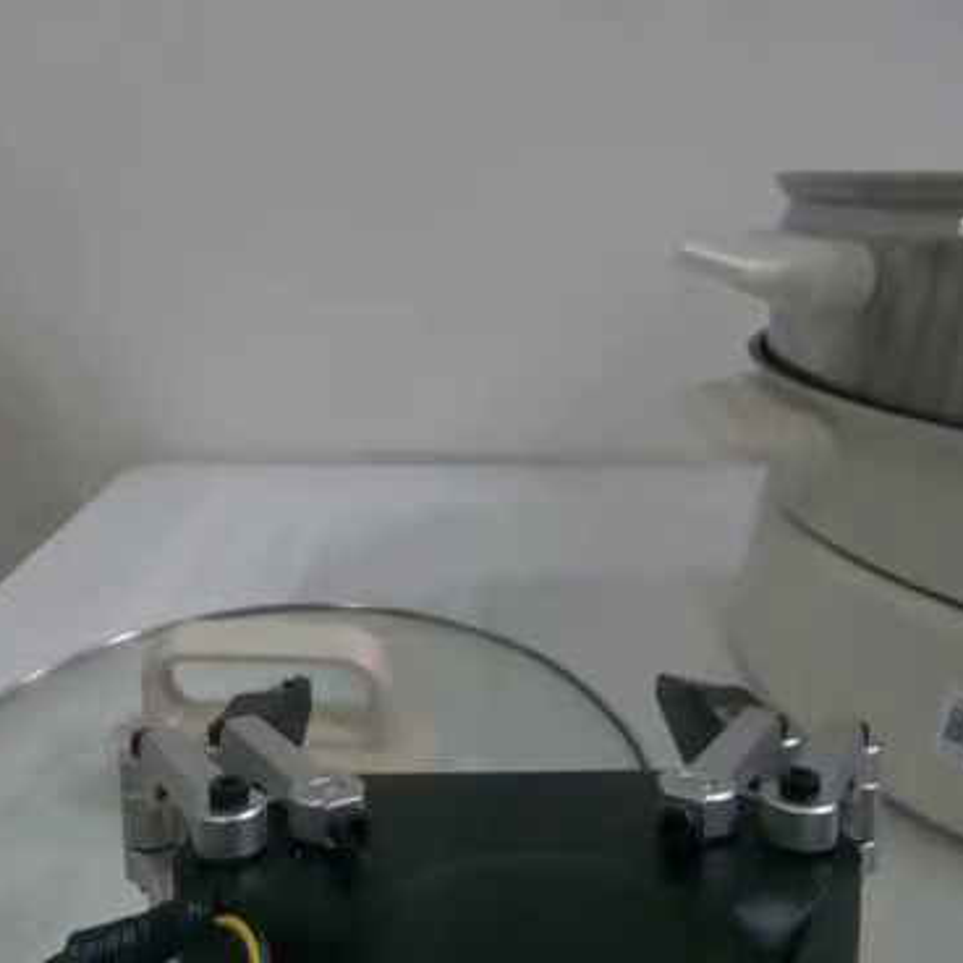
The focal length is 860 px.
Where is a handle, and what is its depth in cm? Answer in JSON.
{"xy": [809, 276], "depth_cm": 28.4}
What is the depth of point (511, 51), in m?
0.585
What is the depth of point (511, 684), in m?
0.387
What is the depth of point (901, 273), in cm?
26.8
